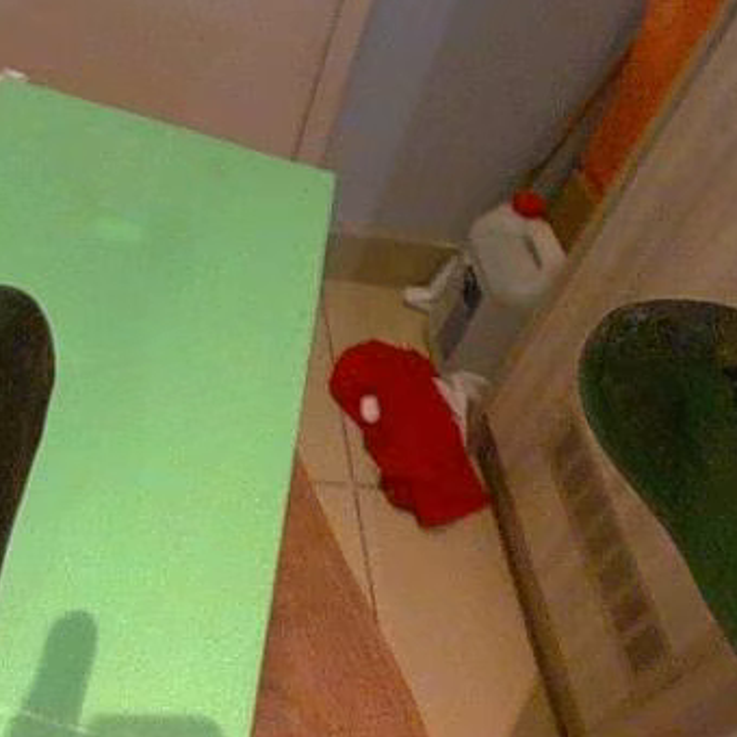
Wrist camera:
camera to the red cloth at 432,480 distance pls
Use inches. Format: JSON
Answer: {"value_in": 39.9}
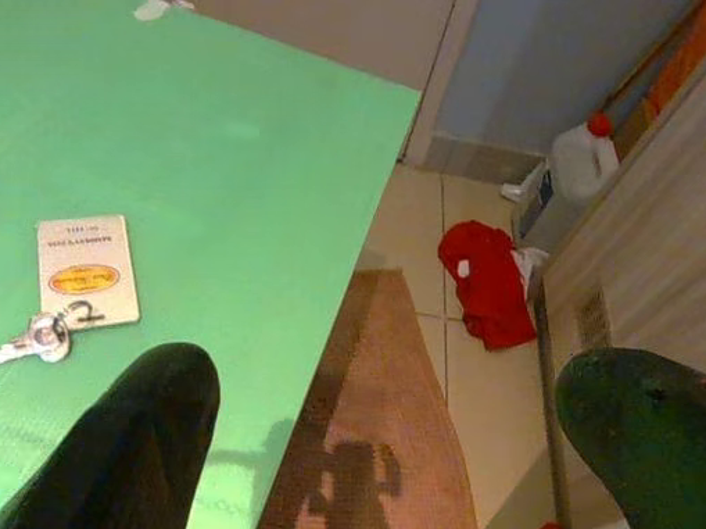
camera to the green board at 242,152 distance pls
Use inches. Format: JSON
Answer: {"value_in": 15.9}
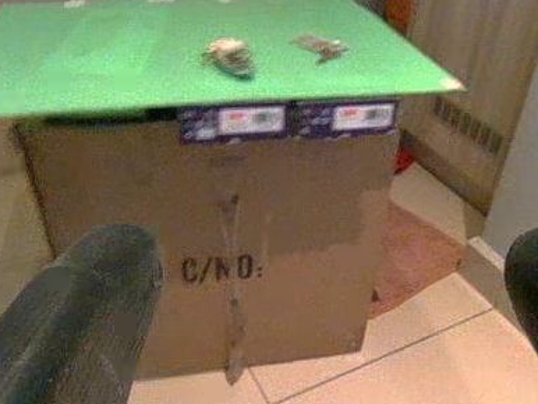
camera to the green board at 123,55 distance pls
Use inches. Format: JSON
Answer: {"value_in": 29.1}
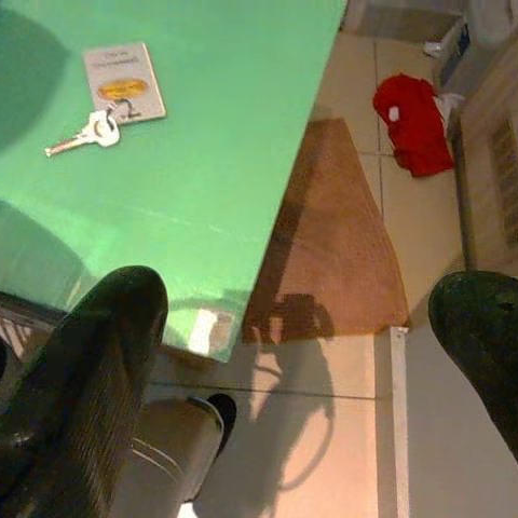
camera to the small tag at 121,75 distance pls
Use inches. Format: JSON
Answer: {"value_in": 13.2}
